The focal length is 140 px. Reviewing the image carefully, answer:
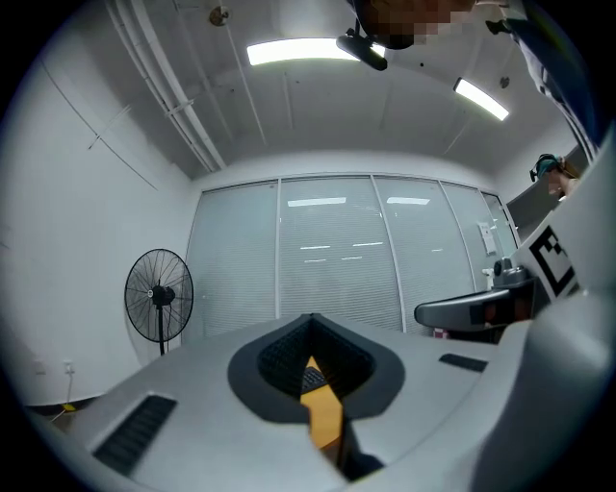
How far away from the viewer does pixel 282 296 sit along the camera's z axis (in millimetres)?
1183

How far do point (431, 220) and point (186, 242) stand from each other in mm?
2813

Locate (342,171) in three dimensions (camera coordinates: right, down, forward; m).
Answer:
(0.391, -0.882, 1.598)

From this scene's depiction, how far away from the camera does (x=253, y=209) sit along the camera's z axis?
4.887 ft

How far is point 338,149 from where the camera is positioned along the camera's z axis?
1750 mm

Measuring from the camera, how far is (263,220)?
4.720 feet

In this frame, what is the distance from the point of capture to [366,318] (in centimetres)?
108.4

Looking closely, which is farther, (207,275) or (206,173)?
(206,173)

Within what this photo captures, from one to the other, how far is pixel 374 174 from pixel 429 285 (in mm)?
1369

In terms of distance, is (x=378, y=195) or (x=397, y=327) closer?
(x=397, y=327)

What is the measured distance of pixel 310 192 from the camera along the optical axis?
152.6 cm

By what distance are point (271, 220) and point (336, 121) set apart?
2008 mm

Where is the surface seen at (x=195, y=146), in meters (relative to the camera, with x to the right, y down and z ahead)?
(-1.374, -1.200, 1.283)

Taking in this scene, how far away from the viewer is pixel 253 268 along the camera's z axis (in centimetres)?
127.5

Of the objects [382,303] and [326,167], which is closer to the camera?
[382,303]

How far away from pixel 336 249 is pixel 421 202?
1.219 metres

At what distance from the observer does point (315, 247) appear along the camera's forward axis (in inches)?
51.83
